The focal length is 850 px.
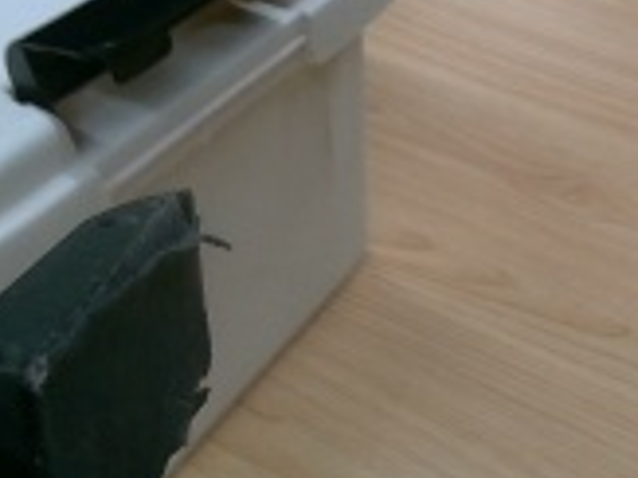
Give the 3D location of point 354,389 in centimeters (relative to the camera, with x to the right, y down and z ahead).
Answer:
(1.3, 5.1, 29.3)

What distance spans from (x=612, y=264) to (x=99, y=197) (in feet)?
0.69

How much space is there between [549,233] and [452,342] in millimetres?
67

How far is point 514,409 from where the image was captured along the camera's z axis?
280mm

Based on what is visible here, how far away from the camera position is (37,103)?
0.582 feet

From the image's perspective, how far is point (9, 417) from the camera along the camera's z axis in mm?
66

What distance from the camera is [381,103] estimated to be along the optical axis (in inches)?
15.85

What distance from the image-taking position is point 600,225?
13.16 inches

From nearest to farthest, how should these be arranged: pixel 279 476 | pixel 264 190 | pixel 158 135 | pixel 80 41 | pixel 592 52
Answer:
1. pixel 80 41
2. pixel 158 135
3. pixel 264 190
4. pixel 279 476
5. pixel 592 52

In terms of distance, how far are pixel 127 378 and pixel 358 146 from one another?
0.21m

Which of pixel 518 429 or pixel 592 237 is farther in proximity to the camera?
pixel 592 237

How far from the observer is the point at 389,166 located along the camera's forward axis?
1.217ft

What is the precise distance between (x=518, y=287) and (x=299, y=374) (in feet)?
0.29

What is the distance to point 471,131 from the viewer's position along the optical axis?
382mm

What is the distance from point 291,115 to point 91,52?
84mm

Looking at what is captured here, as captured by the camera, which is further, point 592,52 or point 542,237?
point 592,52

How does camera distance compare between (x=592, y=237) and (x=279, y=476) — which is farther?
(x=592, y=237)

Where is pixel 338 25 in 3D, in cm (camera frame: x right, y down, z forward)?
(0.6, -5.7, 22.8)

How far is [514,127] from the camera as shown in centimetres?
38.2

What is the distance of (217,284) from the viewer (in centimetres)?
24.7

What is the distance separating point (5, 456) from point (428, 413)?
0.23 metres

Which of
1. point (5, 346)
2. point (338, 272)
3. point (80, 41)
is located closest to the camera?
point (5, 346)

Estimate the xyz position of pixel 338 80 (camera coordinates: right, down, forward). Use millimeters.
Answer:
(6, -47, 254)
